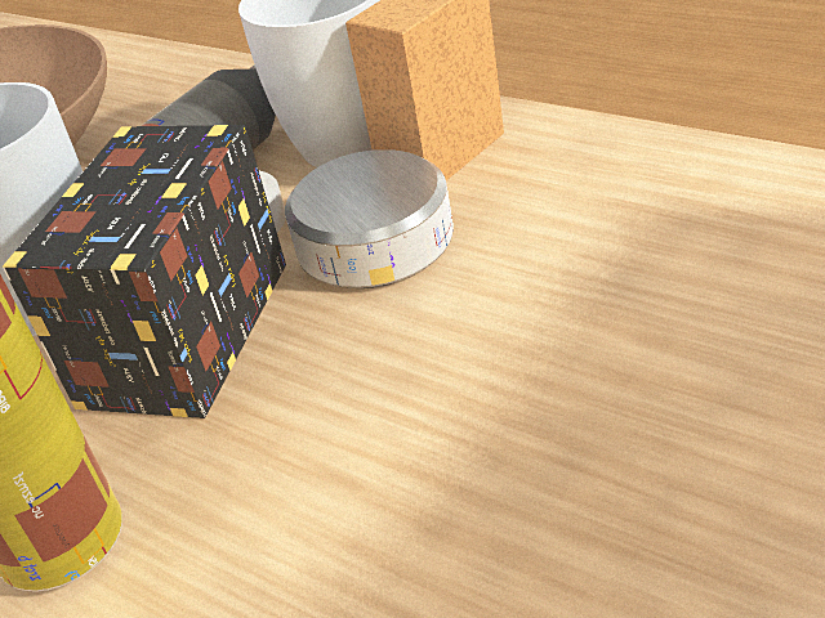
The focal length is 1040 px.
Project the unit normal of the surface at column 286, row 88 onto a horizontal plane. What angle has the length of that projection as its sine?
86°

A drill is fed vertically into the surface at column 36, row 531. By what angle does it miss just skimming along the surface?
0°

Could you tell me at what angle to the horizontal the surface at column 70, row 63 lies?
53°

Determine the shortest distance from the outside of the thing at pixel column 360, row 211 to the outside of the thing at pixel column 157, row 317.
0.7 cm

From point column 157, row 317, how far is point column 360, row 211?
12.8 cm

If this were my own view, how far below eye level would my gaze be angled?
39°

